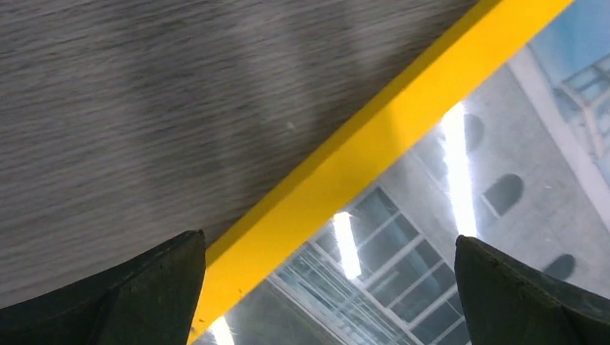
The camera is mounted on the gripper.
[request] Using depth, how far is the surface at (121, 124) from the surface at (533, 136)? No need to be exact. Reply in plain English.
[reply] I'd say 18 cm.
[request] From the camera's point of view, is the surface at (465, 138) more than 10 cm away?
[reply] yep
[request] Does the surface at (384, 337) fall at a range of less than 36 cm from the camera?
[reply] yep
